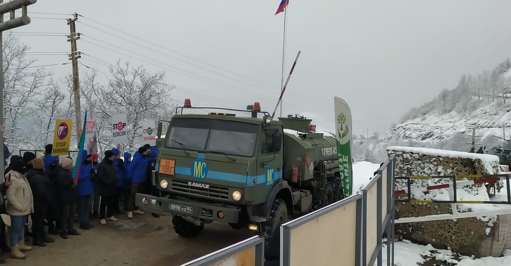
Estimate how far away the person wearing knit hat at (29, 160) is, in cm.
642.6
